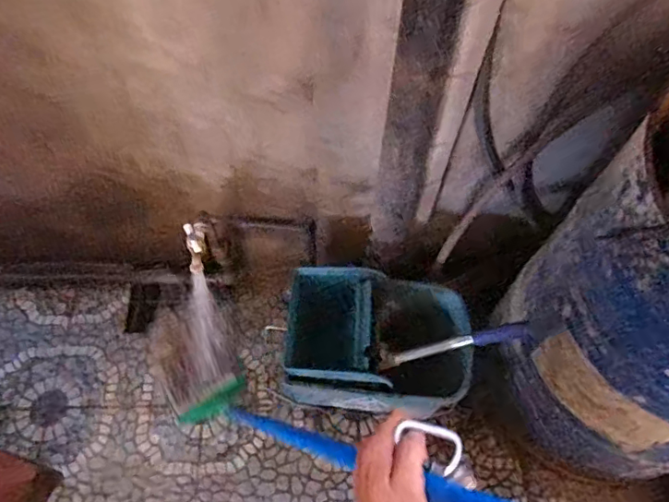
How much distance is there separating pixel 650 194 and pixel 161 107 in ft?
2.79

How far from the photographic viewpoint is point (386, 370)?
1126 mm

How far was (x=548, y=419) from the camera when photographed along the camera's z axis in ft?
4.26

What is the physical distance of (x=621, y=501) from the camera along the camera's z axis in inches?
48.65

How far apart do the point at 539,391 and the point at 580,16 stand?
0.81 m

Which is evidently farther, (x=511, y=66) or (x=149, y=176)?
(x=149, y=176)

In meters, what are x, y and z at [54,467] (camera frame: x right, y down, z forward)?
(-0.680, 0.526, 1.310)

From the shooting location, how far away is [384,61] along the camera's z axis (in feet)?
2.98

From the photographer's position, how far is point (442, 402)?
1168 mm

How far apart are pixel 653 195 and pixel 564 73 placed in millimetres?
439

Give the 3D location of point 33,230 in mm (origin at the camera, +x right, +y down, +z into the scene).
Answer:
(-876, -60, 1562)

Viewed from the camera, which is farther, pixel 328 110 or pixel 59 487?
pixel 59 487

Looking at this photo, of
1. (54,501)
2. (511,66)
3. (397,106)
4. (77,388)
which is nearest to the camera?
(397,106)

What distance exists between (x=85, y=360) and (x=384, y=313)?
2.792ft

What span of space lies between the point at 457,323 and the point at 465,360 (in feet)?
0.37

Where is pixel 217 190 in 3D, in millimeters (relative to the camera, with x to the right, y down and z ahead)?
(-285, -147, 1311)

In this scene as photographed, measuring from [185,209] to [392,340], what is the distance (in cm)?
62.0

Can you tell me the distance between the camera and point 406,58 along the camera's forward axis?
0.84m

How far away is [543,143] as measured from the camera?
1203mm

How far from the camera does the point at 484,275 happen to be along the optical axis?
1361 mm

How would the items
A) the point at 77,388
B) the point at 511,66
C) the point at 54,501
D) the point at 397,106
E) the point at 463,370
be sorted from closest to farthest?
the point at 397,106
the point at 511,66
the point at 463,370
the point at 54,501
the point at 77,388

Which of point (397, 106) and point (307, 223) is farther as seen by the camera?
point (307, 223)

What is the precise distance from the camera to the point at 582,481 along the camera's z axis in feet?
4.22
